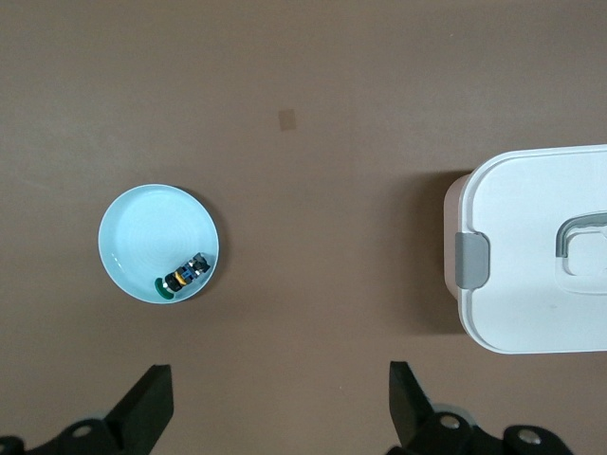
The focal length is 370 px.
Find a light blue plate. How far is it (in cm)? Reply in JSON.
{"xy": [155, 227], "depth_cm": 56.9}
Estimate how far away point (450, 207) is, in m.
0.48
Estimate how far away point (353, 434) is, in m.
0.61
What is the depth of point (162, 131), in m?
0.55
